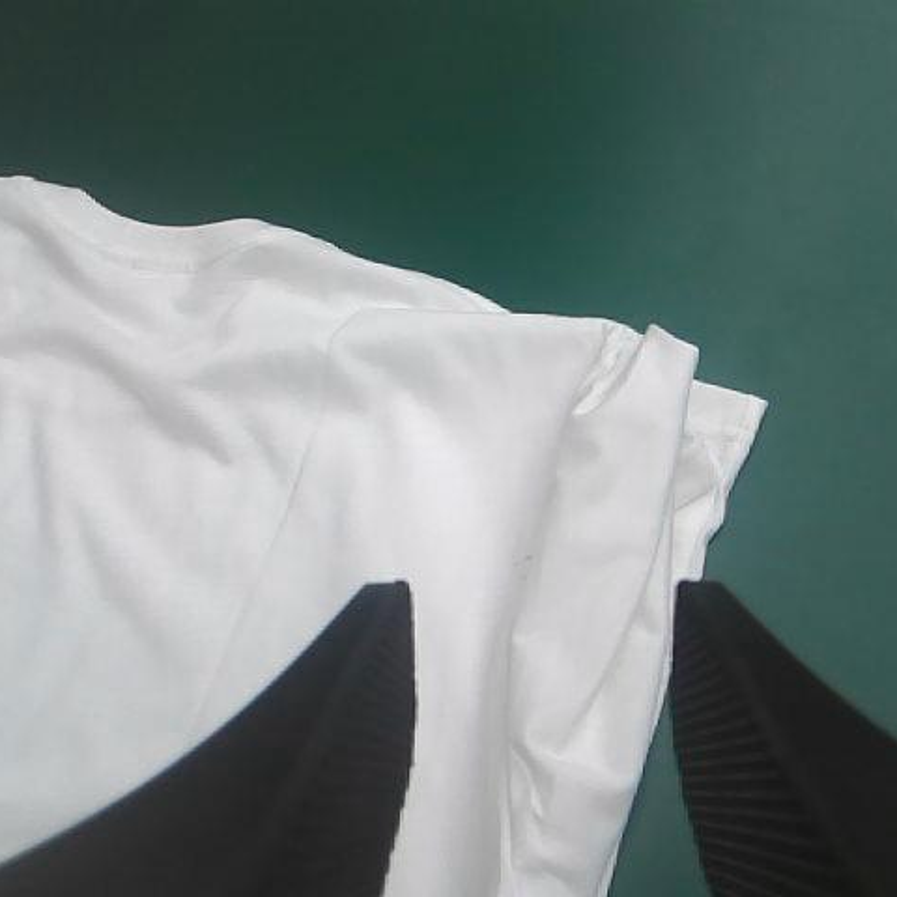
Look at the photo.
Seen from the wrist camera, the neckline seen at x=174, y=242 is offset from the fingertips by 183 mm left.
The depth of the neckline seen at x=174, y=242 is 479 mm.
